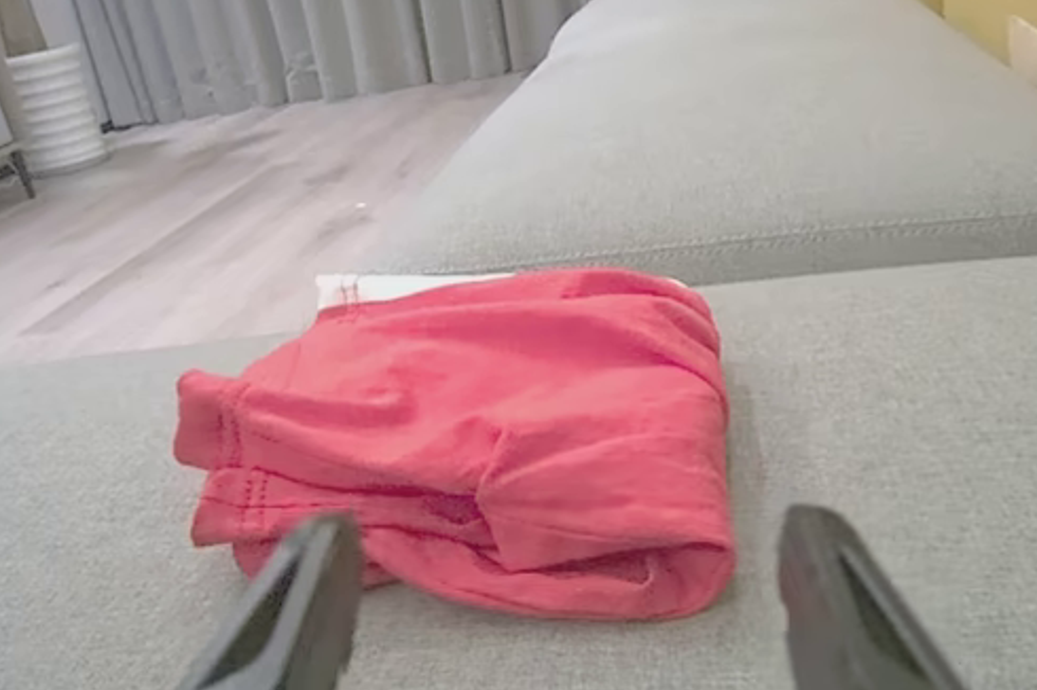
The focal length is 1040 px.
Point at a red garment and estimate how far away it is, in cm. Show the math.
Location: (487, 451)
Edges: (174, 444), (726, 444)
Size in pixels = 726 - 174 = 552 px
True size ≈ 15.2 cm
Depth = focal length × true size / size in pixels = 1040 × 15.2 / 552 = 28.6 cm
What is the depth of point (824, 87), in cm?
87.9
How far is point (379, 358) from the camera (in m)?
0.324
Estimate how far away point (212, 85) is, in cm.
399.7
